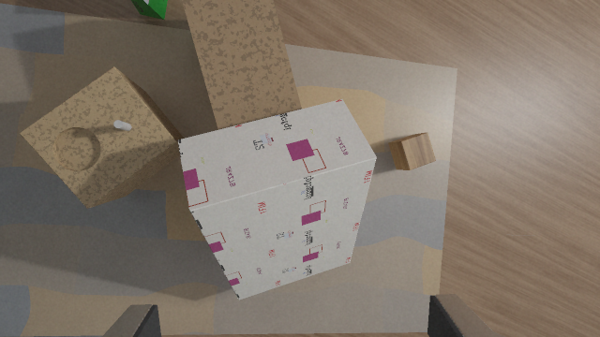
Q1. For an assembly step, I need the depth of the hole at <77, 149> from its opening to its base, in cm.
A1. 0.4

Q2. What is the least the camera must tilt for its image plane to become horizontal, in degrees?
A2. 11

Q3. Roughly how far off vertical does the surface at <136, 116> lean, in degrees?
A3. 90

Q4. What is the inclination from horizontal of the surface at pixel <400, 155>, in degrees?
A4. 89

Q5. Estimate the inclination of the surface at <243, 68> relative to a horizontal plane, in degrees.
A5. 0

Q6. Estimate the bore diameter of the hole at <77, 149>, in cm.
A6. 2.6

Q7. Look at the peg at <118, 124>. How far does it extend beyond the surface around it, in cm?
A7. 1.7

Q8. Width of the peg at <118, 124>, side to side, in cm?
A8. 0.5

